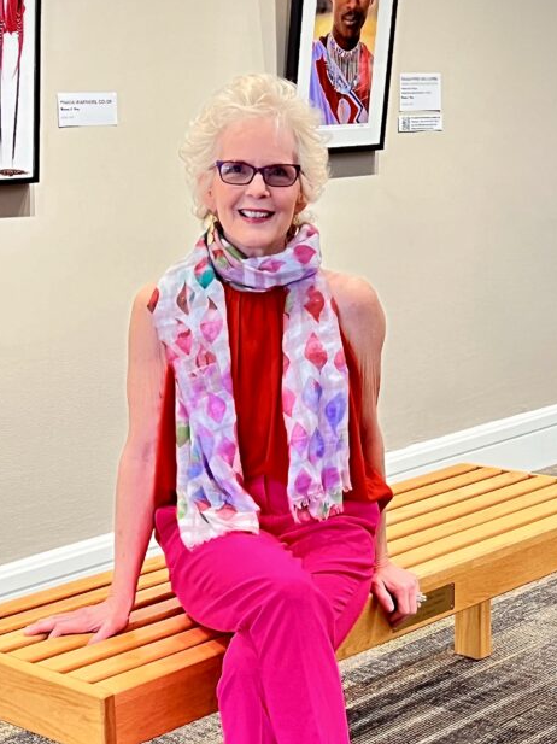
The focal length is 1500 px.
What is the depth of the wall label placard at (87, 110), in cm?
408.6
